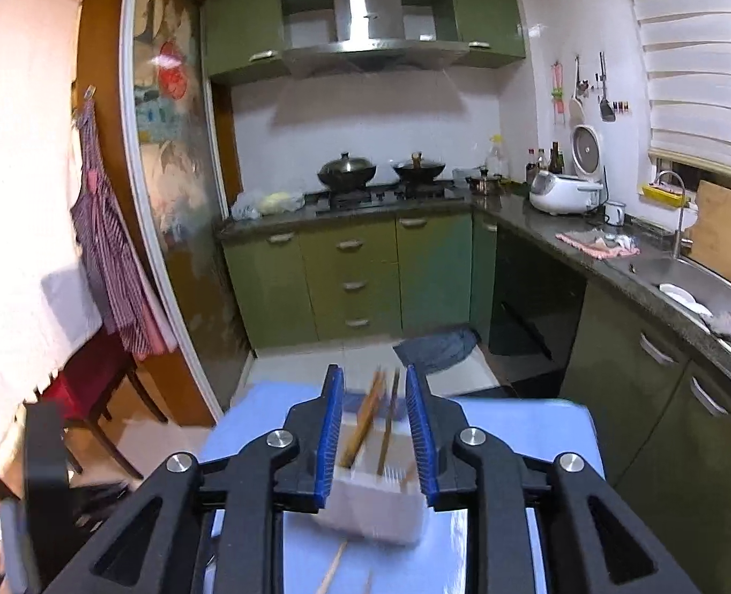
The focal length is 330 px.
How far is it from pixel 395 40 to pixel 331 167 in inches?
29.60

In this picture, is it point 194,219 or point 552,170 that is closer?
point 194,219

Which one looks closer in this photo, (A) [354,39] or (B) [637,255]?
(B) [637,255]

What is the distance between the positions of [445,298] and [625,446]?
127.8 cm

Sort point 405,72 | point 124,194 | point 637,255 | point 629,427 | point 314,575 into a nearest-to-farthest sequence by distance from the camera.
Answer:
point 314,575 → point 629,427 → point 637,255 → point 124,194 → point 405,72

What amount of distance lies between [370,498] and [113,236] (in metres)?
1.168

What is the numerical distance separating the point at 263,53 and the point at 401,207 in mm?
1086

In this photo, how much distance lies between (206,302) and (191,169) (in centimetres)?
62.5

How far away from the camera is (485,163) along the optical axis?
6.390 feet

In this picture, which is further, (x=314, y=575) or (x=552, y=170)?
(x=552, y=170)

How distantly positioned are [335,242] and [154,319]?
90.6cm

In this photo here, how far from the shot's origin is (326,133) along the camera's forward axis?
184.4 centimetres

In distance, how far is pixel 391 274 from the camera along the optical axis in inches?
66.78

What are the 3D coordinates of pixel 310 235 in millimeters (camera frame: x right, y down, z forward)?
(-265, -298, 1561)

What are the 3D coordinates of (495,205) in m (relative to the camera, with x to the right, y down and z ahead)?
(0.612, -0.429, 1.426)

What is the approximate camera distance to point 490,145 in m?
1.935

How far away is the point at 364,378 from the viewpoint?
1.681 meters

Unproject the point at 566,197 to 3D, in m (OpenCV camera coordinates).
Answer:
(0.828, -0.414, 1.140)

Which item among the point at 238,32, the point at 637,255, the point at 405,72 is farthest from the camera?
the point at 405,72

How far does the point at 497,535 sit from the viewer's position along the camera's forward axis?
47 millimetres

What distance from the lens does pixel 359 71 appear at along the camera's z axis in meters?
1.649

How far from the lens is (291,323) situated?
1791 mm

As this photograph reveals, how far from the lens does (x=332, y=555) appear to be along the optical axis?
0.296 m
